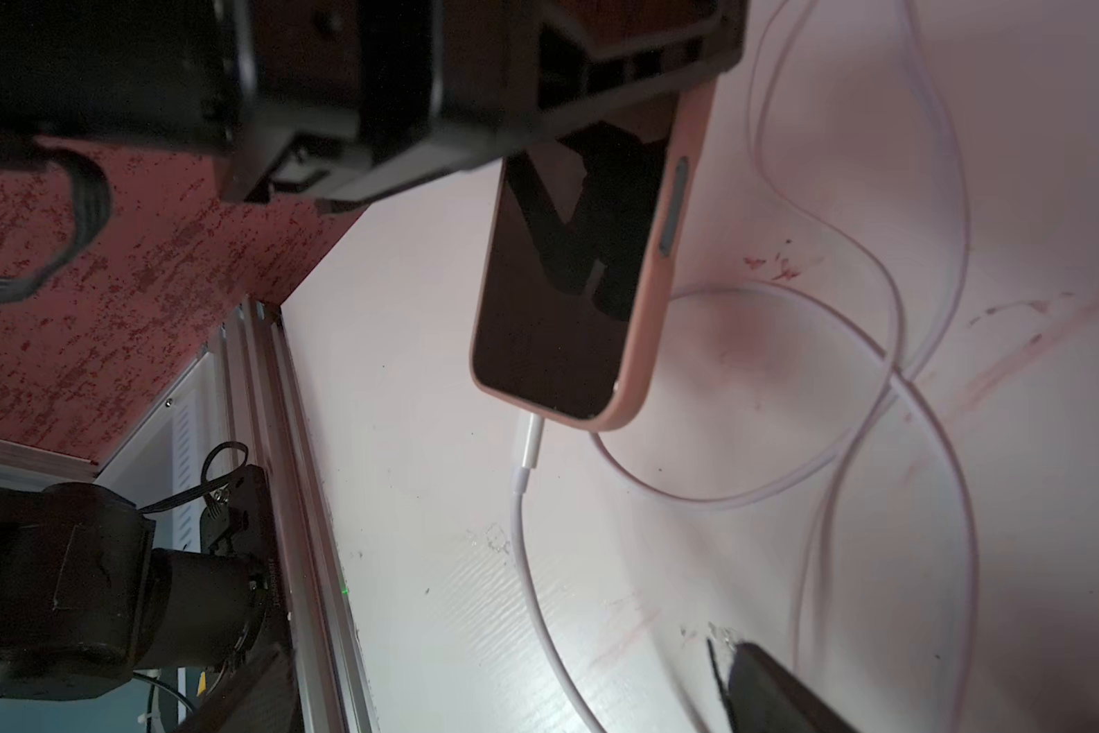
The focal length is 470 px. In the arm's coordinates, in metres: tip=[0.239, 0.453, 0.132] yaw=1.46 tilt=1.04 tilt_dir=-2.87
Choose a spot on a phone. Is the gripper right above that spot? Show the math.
Phone: pixel (595, 188)
Where the gripper would land: (659, 669)
Error right in the picture ≈ 0.031 m (measured parallel to the ground, though from here the point appears left of the landing spot)
Error up in the picture ≈ 0.106 m
Picture right, in the arm's axes = (cos(yaw), sin(yaw)) = (cos(1.46), sin(1.46)) = (0.111, 0.994)
Picture up, in the arm's axes = (-sin(yaw), cos(yaw)) = (-0.994, 0.111)
Move = error right × picture right + error up × picture up = 0.031 × (0.111, 0.994) + 0.106 × (-0.994, 0.111) = (-0.102, 0.043) m
Goal = tip + move = (0.239, 0.453) + (-0.102, 0.043) = (0.137, 0.496) m
Length of the move = √((-0.102)² + 0.043²) = 0.111 m
Lined up (within 0.02 m)? 0.111 ≥ 0.02, so no
